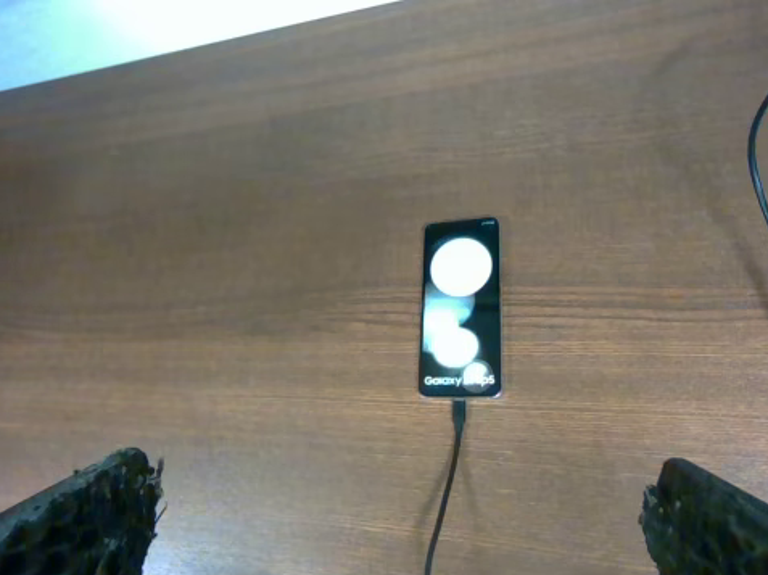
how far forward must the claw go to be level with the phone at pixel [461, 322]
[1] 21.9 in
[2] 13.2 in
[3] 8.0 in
2
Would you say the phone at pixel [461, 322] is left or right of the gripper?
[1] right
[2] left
1
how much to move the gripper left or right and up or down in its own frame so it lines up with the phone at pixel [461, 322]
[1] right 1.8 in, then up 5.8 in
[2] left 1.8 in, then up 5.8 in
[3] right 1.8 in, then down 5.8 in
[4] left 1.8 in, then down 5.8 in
3
